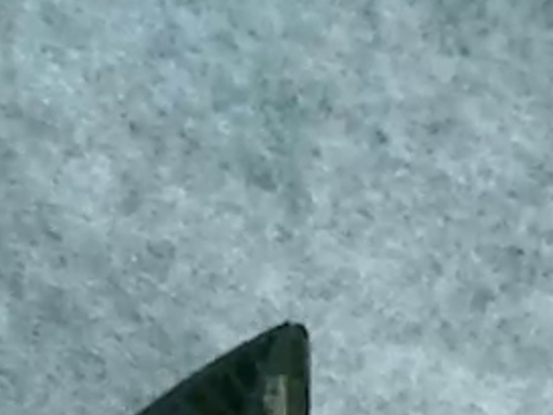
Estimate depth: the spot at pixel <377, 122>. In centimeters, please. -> Looks like 13.0 cm.
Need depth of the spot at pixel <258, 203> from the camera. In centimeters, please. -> Roughly 14.0 cm.
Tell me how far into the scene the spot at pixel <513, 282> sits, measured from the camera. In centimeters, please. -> I'd estimate 13.9 cm.
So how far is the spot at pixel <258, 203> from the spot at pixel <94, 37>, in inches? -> Looks like 1.3 in.
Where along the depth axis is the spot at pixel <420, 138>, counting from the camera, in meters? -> 0.130 m.
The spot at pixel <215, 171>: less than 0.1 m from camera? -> no
